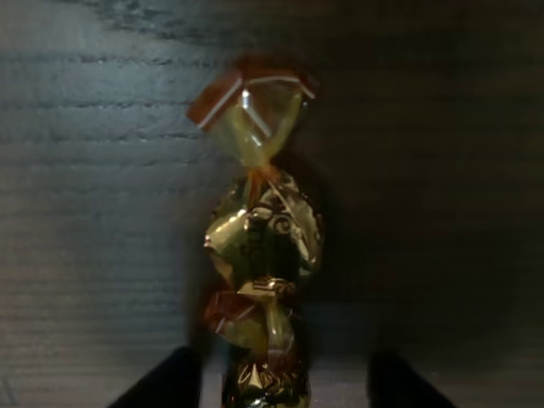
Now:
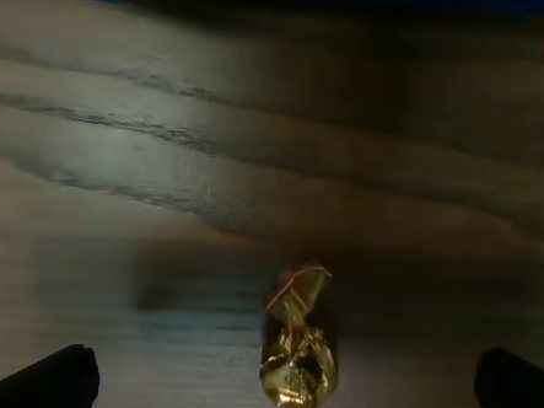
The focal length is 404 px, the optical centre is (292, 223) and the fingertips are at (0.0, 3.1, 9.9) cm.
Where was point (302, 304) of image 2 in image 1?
[266, 134]
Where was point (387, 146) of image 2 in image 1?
out of view
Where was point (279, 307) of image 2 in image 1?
[223, 133]
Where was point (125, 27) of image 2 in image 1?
out of view
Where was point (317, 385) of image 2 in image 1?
[293, 260]
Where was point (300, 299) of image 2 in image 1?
[261, 125]
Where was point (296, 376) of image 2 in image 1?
[258, 245]
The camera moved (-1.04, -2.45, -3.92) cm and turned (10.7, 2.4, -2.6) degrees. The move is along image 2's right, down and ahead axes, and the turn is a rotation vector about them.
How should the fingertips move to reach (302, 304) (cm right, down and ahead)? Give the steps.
Match in image 1: (266, 134)
Lens distortion: small
Without the rotation = (266, 134) rotated by (-10.7, -2.4, 2.6) degrees = (252, 209)
Parallax in y = 209 − 304 = -95 px
Pixels from centre = 209 − 223 = -14 px
Depth = (focal length × move down − pixels from centre × move ahead) / parallax = (404 × (-2.45) − (-14) × (-3.92)) / (-95) = (-989.8 − 54.88) / (-95) = -1044.68 / (-95) = 11.0 cm
Right of the camera = (x − centre x) × depth / focal length = (302 − 292) × 11.0 / 404 = 0.3 cm
Down from the camera = (y − centre y) × depth / focal length = (304 − 223) × 11.0 / 404 = 2.2 cm
Offset = (right, down, depth) − fingertips = (0.3, 2.2, 11.0) − (0.0, 3.1, 9.9) = (0.3, -0.9, 1.1) cm
Between the fingers? maybe
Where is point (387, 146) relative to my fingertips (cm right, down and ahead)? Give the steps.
Match in image 1: out of view, so can't triangulate
Depth by eye ≈ 10.8 cm
Right of the camera = (x − centre x) × depth / focal length = (387 − 292) × 10.8 / 404 = 2.5 cm
Down from the camera = (y − centre y) × depth / focal length = (146 − 223) × 10.8 / 404 = -2.1 cm
Offset = (right, down, depth) − fingertips = (2.5, -2.1, 10.8) − (0.0, 3.1, 9.9) = (2.5, -5.2, 0.9) cm
Between the fingers? no
